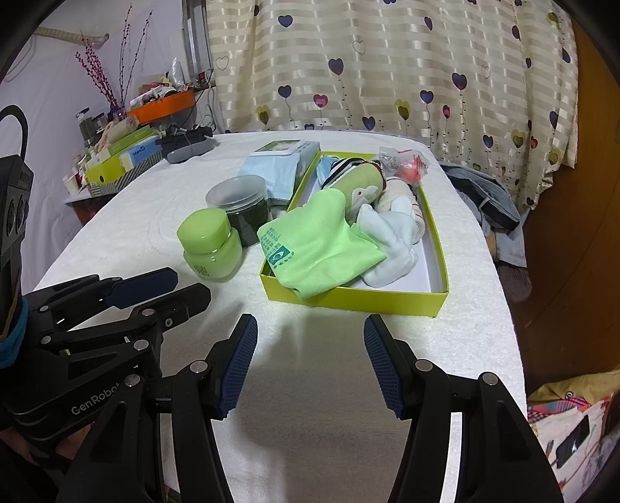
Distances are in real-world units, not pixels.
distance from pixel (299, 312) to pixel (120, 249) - 30.6cm
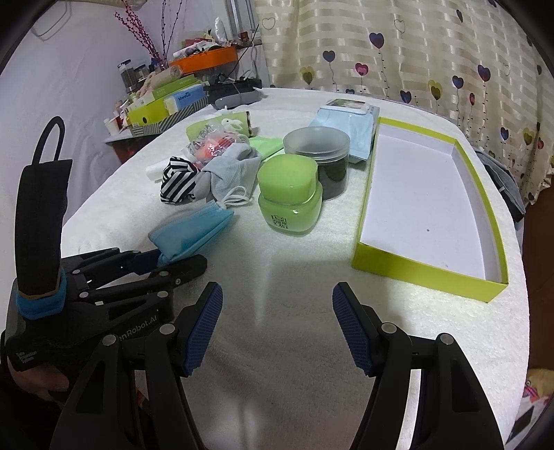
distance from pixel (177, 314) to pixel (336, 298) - 13.1cm
